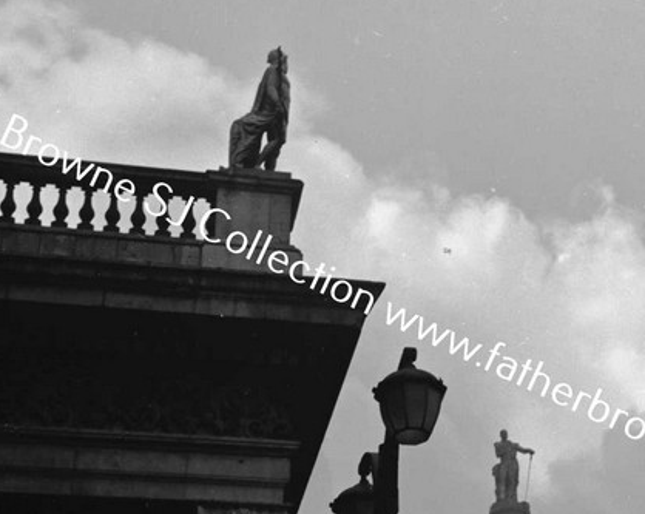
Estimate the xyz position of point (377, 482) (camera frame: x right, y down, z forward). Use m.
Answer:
(0.43, 1.76, 12.30)

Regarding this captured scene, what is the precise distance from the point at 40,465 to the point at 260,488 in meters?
2.14

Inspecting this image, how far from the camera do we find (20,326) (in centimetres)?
1592

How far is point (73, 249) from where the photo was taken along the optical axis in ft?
55.5

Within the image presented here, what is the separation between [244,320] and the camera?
52.5 feet

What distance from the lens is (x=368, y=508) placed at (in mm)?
12916

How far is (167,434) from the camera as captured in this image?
15.7 meters

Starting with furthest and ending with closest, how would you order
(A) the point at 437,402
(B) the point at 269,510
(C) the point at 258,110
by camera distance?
(C) the point at 258,110, (B) the point at 269,510, (A) the point at 437,402

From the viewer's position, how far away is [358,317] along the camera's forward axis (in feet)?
53.0

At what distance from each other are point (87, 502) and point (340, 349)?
9.89ft

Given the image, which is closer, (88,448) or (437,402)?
(437,402)

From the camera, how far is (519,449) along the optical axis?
76672mm

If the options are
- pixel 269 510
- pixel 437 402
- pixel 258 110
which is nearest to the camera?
pixel 437 402

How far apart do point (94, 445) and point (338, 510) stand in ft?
11.2

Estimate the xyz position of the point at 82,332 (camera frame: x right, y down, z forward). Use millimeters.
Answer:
(-2418, 763, 15967)

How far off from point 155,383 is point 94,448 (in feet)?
3.17

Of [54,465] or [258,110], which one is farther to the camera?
[258,110]

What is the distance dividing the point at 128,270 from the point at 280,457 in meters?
2.40

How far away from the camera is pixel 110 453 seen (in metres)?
15.6

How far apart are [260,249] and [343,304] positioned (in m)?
1.30

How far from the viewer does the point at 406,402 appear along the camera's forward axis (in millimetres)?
11807

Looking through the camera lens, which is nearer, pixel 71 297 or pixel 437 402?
pixel 437 402

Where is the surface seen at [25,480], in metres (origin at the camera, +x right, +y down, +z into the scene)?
(-2.88, 2.17, 15.35)
